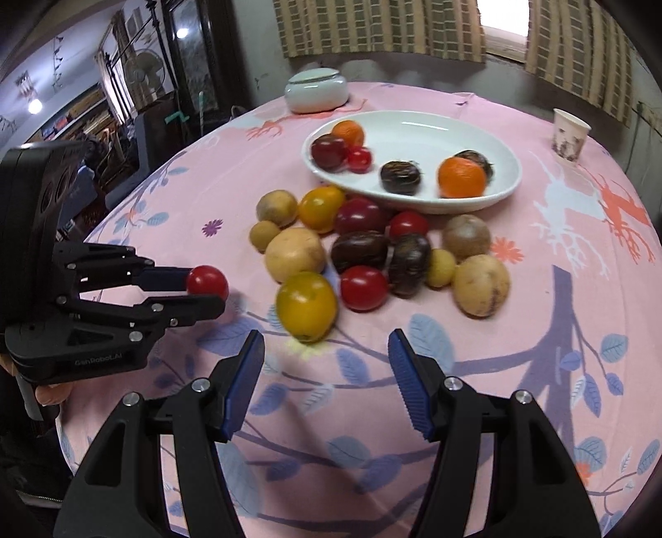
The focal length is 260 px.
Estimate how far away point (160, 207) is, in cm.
30.8
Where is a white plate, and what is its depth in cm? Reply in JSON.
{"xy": [424, 139], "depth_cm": 30.3}
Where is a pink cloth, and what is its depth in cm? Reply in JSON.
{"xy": [327, 452], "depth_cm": 11.4}
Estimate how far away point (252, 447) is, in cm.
11.7
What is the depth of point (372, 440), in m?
0.115
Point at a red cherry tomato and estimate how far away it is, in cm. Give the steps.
Pixel: (364, 286)
Opposite edges: (340, 288), (388, 288)
Apparent span = 388 - 340 = 48 px
Physical span ≈ 3.0 cm
Depth = focal length · physical span / apparent span = 260 · 3.0 / 48 = 16.2 cm
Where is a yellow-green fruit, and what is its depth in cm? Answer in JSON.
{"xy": [442, 262], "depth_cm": 15.9}
